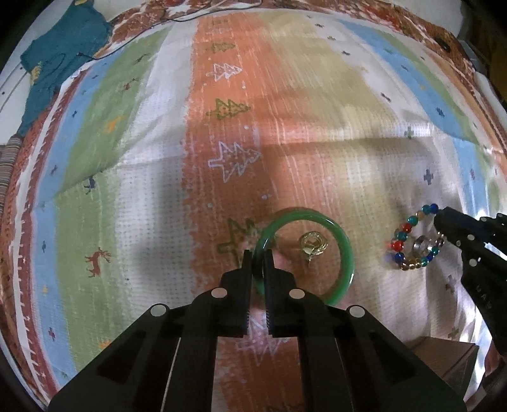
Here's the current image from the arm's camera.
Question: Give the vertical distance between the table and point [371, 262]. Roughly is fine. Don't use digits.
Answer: Zero inches.

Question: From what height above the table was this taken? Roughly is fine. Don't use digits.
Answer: Five inches.

